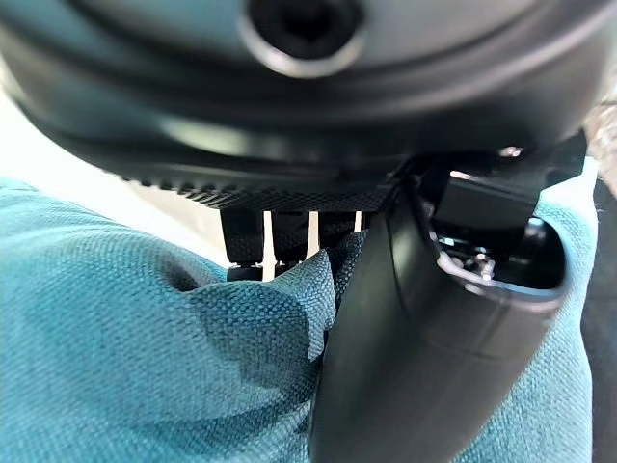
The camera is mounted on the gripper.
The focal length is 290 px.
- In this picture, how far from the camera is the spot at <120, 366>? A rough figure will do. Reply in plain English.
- Estimated at 0.09 metres.
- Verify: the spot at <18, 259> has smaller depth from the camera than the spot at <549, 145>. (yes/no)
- no
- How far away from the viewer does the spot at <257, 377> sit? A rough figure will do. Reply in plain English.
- I'd say 0.09 metres.
